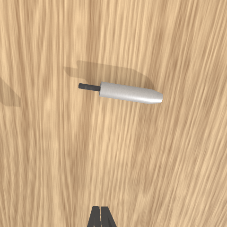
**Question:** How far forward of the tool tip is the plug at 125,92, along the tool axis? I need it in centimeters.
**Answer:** 2.2

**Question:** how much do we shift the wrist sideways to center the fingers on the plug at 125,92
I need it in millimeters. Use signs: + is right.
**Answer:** 16

